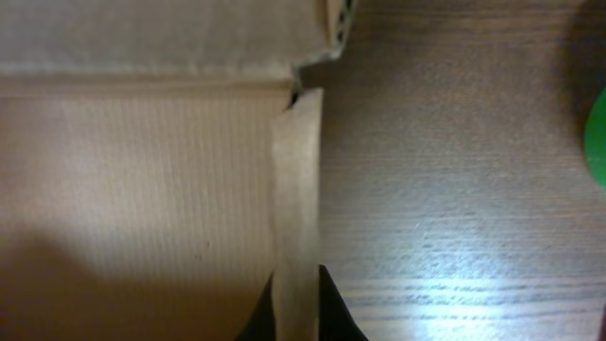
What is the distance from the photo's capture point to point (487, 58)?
170mm

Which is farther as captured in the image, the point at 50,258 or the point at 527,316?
the point at 527,316

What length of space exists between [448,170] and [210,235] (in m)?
0.14

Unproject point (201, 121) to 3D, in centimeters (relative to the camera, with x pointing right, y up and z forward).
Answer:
(-5.3, 2.6, 15.9)

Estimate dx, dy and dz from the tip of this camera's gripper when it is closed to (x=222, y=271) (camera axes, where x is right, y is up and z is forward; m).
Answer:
(-0.044, -0.022, 0.075)

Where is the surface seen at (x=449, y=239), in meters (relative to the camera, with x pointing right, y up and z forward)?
(0.088, -0.041, 0.185)

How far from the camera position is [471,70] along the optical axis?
0.558ft

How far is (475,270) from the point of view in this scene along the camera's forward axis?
19.0 centimetres

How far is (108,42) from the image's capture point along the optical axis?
15.1cm

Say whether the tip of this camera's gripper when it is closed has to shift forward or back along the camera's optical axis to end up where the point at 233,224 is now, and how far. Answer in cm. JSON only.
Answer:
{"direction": "forward", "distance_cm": 7.2}

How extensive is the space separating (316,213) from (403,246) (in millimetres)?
57

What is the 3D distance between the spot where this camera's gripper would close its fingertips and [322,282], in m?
0.02

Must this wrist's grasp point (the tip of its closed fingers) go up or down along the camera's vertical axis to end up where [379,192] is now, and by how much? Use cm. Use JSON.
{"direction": "up", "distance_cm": 2.1}

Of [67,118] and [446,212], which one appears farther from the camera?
[446,212]

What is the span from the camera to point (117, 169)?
161 millimetres

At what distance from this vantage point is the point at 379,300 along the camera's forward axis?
188mm

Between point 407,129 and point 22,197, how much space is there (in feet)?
0.69

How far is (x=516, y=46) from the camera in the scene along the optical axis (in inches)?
6.69

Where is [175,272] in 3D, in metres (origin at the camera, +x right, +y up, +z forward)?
(-0.071, -0.056, 0.169)

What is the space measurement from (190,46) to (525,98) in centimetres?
18.7

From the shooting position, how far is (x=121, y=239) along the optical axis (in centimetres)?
16.6

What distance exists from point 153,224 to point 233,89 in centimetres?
8.4

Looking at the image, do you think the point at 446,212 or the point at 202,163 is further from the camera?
the point at 446,212

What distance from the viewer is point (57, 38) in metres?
0.15
